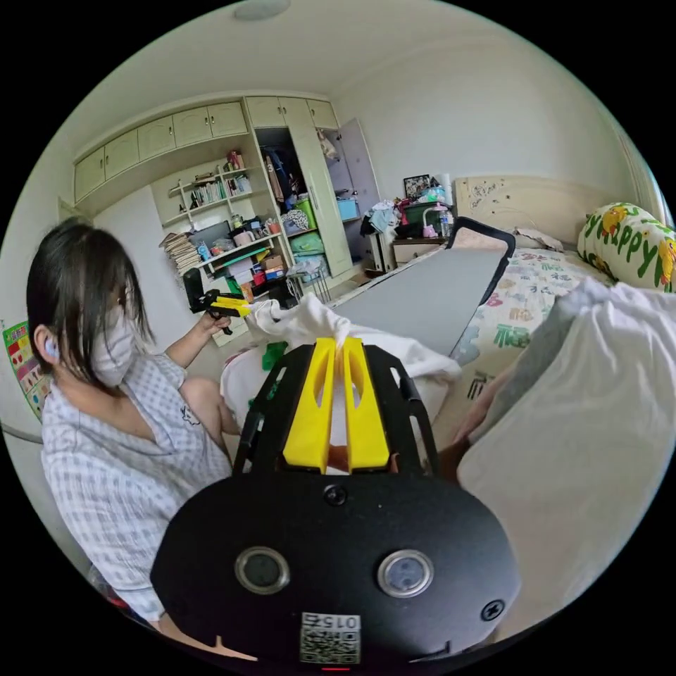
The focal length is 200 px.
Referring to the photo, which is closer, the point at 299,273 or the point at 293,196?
the point at 299,273

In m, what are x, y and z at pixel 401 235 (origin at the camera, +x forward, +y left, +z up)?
(1.965, -0.690, 1.169)

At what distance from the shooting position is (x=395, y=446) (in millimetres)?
61

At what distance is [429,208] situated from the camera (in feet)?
5.121

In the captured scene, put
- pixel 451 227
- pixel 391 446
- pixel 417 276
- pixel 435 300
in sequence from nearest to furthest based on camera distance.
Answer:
pixel 391 446
pixel 435 300
pixel 417 276
pixel 451 227

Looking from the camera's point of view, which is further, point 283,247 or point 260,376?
point 283,247

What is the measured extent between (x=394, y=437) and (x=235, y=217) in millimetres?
2901

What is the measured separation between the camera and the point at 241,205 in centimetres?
218.6

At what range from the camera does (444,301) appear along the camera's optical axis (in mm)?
599

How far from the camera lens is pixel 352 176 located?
7.734 feet

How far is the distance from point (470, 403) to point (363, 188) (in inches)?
122.85

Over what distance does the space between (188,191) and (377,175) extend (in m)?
2.511

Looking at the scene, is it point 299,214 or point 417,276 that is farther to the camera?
point 299,214

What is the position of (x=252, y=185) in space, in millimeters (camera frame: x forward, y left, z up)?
(2004, 1145, 2052)

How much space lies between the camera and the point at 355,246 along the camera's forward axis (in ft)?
9.950

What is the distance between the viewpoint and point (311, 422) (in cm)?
7.0

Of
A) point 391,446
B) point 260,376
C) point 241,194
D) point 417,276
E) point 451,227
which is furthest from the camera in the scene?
point 241,194

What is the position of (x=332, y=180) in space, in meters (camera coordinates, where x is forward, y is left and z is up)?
(2.585, 0.100, 2.574)

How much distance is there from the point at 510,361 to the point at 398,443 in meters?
0.447

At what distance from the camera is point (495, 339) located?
405mm

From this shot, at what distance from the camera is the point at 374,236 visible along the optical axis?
2.171 metres

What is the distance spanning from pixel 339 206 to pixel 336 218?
0.866 feet

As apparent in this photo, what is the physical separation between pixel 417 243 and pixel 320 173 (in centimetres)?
163.8
